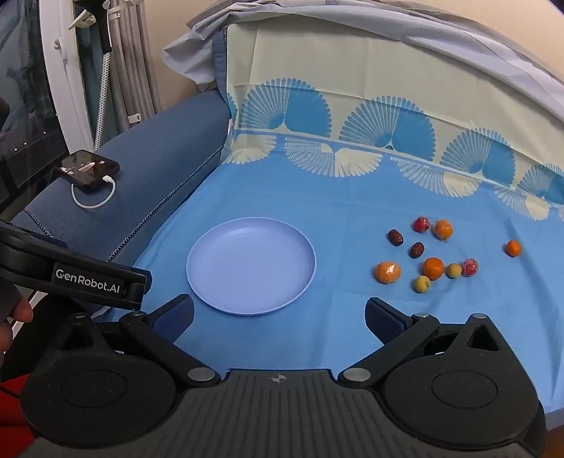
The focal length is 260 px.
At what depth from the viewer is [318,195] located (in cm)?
55.9

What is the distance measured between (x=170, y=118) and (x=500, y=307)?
2.589 ft

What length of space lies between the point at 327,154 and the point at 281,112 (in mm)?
176

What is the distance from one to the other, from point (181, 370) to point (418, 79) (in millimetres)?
756

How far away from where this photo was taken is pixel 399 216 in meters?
0.496

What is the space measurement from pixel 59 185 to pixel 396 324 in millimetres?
497

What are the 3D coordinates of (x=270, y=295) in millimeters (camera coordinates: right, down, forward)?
(-14, 83, 366)

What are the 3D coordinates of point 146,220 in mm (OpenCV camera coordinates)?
(-247, -29, 439)

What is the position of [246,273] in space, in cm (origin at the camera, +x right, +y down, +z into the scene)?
(-5.2, 5.6, 39.8)

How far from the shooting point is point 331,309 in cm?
34.9

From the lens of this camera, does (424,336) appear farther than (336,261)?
No

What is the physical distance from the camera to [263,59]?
61.0cm

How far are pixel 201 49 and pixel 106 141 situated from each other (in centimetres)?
46.2

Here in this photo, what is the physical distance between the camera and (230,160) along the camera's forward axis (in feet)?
2.253

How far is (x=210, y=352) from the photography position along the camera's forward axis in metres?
0.305

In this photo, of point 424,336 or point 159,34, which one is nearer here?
point 424,336

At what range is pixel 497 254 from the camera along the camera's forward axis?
1.307 ft

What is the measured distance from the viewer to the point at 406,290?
1.200ft

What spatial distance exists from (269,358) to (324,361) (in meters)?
0.069

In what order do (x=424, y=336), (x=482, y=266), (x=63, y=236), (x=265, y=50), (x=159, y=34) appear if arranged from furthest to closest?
1. (x=159, y=34)
2. (x=265, y=50)
3. (x=482, y=266)
4. (x=63, y=236)
5. (x=424, y=336)

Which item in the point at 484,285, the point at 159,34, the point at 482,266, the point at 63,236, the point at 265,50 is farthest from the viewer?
the point at 159,34

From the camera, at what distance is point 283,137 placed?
2.332 ft

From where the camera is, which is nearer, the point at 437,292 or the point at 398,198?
the point at 437,292
